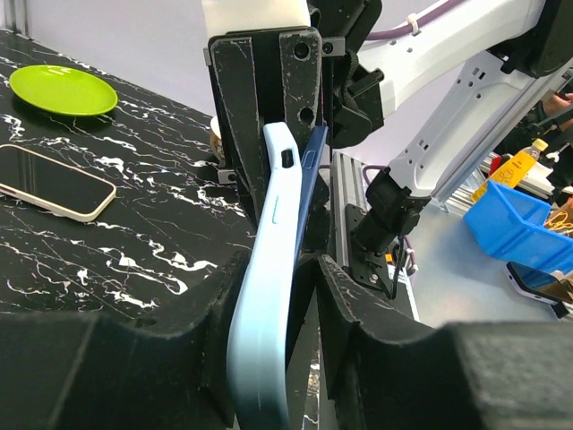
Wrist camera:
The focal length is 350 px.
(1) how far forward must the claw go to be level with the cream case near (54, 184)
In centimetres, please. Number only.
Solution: 23.3
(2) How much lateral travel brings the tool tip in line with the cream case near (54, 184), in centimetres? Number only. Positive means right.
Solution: -29.6
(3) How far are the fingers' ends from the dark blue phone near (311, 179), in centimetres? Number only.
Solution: 3.8
